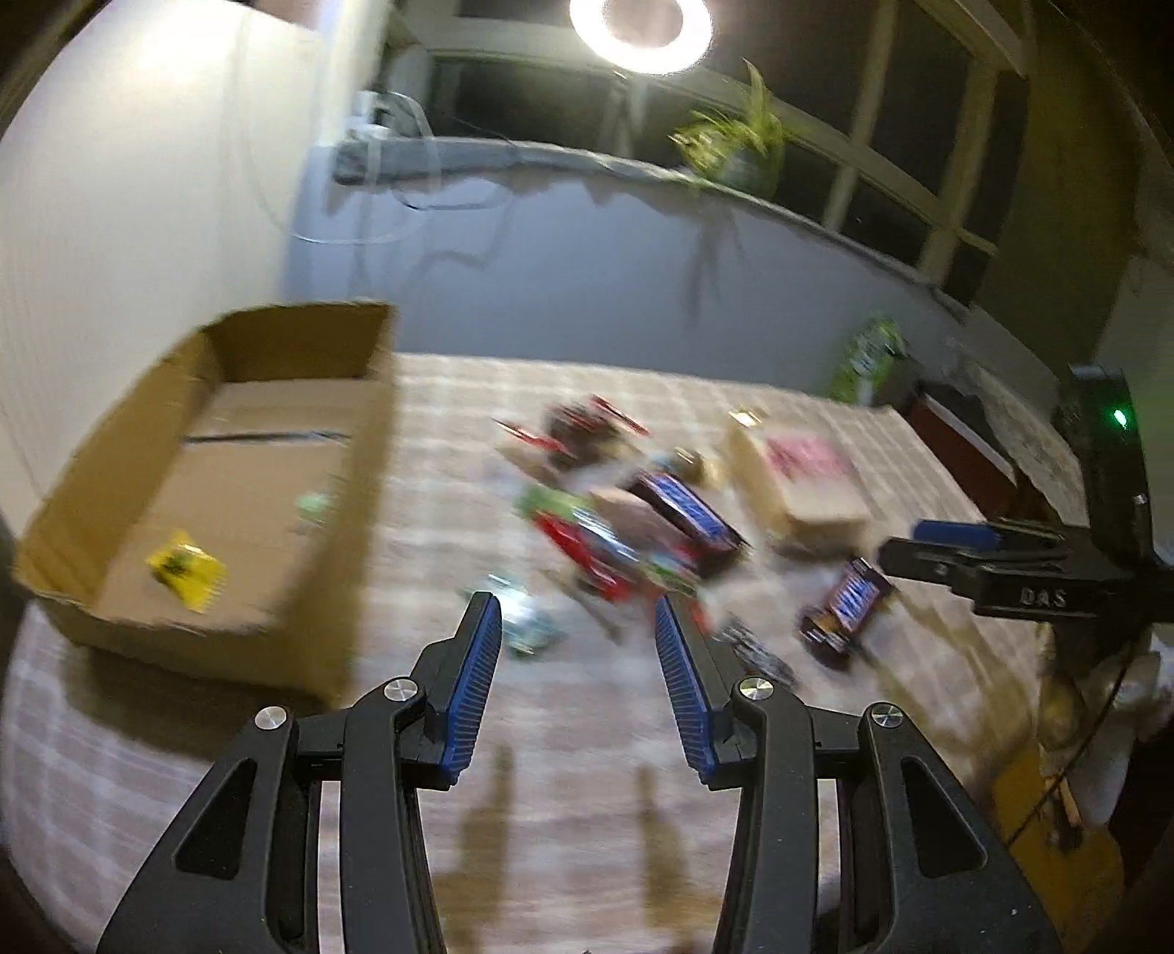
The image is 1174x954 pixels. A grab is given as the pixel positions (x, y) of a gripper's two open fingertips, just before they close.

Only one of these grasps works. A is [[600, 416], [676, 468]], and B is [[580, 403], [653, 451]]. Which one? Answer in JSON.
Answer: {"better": "B", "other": "finger_hits_object"}

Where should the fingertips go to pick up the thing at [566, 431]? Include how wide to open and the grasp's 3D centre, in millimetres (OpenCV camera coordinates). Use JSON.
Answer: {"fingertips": [[535, 415], [629, 466]], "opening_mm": 75, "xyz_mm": [1, -31, 295]}

